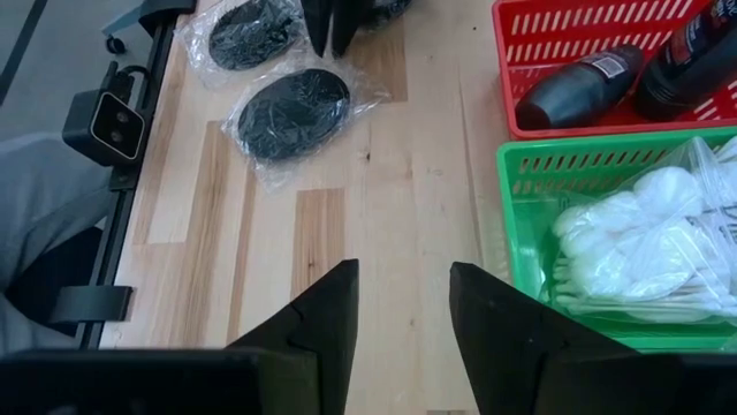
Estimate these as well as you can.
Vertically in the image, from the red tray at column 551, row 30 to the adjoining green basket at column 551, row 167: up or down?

Down

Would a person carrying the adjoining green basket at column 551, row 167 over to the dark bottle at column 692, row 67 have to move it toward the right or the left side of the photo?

Right

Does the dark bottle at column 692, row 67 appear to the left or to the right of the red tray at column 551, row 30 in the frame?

Right

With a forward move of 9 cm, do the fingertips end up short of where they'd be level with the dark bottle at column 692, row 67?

Yep

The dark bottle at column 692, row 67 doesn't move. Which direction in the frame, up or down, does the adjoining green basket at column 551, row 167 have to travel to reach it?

Up

